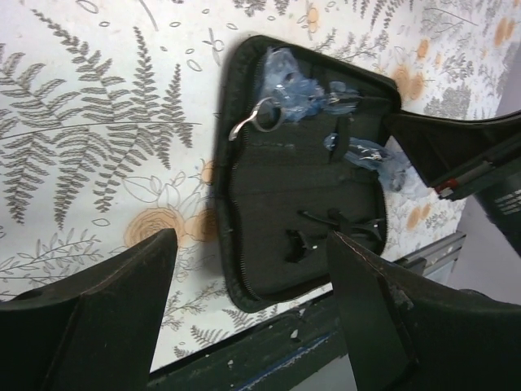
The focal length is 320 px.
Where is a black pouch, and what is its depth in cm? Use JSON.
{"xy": [278, 175], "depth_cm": 24.6}
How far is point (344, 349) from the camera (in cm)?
46.4
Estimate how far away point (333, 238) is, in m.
0.137
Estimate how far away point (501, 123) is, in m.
0.258
